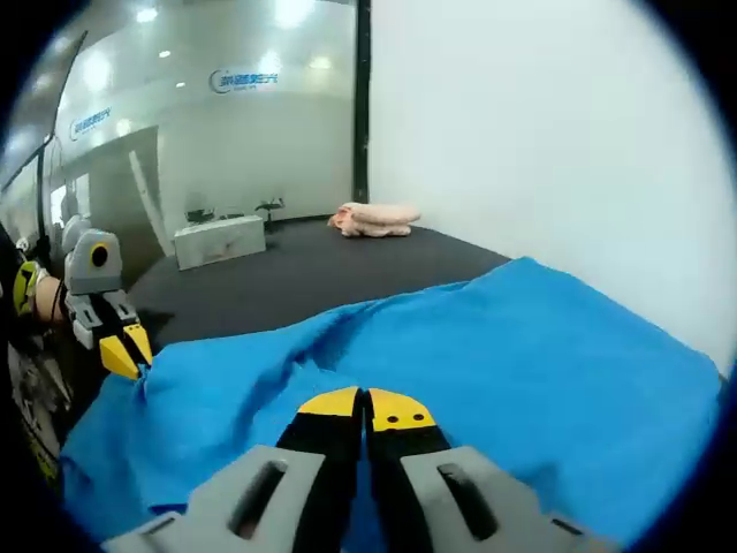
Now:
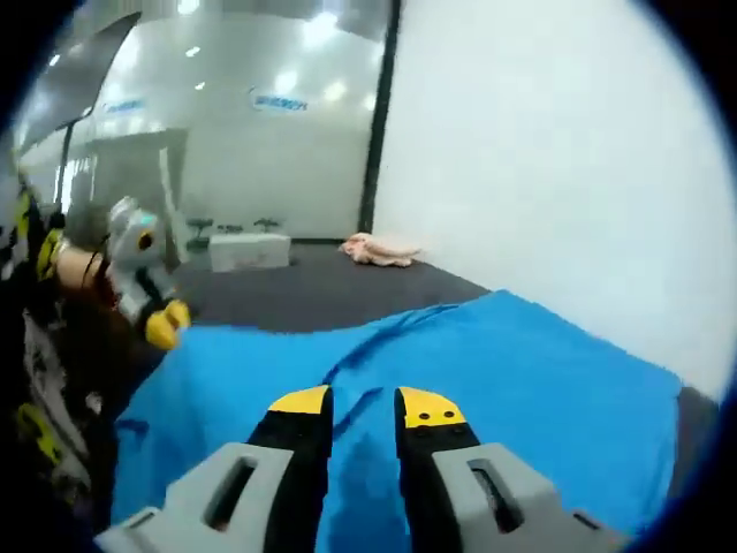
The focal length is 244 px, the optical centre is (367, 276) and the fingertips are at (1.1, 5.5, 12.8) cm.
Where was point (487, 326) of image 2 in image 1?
[493, 304]
